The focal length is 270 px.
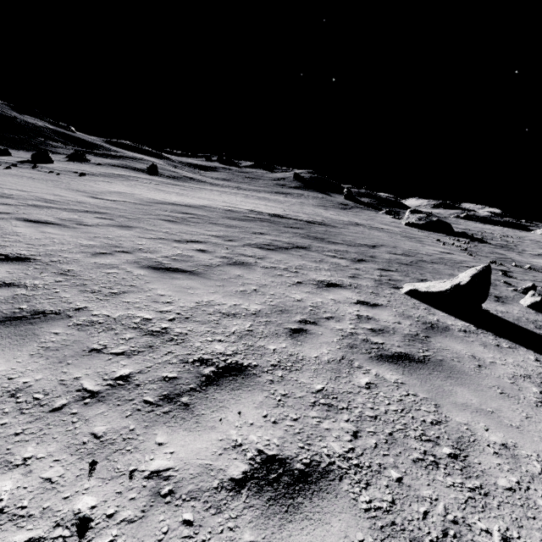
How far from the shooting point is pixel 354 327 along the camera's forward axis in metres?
4.14

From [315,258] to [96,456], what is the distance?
25.0 ft

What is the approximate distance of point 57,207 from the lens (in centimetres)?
876

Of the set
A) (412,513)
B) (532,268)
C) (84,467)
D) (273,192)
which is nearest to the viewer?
(84,467)

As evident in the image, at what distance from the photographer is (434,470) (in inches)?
77.6

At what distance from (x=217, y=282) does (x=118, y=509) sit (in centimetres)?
369

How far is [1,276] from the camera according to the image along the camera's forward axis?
3594 millimetres

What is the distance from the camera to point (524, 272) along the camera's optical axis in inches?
558

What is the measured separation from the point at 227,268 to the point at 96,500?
182 inches

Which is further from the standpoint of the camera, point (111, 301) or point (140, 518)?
point (111, 301)

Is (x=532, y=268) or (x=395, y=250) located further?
(x=532, y=268)

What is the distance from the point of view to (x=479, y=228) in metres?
56.7

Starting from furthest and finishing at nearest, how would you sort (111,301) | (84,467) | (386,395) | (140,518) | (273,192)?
(273,192), (111,301), (386,395), (84,467), (140,518)

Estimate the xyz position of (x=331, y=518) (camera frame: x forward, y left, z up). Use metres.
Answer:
(1.53, -0.34, -1.40)

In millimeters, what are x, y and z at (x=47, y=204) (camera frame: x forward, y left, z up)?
(9000, 7411, 2208)

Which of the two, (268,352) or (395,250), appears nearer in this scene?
(268,352)

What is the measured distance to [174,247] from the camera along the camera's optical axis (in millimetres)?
6703

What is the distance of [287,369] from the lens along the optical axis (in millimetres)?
2795

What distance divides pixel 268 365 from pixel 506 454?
213 cm

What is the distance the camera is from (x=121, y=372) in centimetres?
232

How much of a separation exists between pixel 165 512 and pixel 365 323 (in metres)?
3.62

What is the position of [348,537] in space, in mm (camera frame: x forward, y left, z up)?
(1458, -417, -1433)

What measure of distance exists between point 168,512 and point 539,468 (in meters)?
2.81
